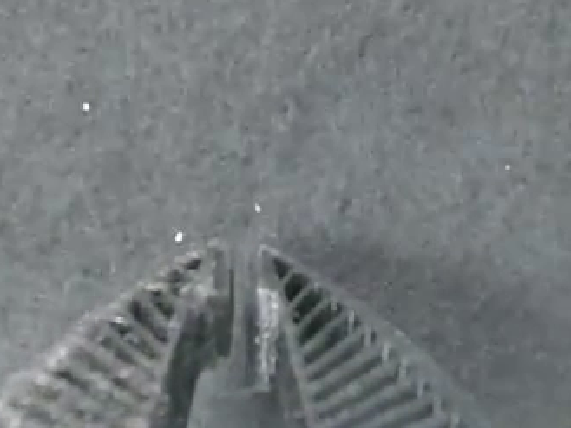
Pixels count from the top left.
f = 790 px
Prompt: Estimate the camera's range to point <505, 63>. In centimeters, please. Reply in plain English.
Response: The estimated depth of point <505, 63> from the camera is 13.9 centimeters.

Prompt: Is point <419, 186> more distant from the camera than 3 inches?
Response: yes

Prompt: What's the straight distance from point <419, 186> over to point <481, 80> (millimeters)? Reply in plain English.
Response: The actual distance between point <419, 186> and point <481, 80> is close to 22 millimeters.

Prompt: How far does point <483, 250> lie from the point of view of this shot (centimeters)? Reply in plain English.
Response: Along the camera's viewing axis, point <483, 250> is 13.8 centimeters out.

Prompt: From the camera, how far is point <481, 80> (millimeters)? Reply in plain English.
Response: The camera sees point <481, 80> at a depth of 139 millimeters.

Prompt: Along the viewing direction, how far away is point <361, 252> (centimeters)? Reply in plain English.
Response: The depth of point <361, 252> is 13.7 centimeters.

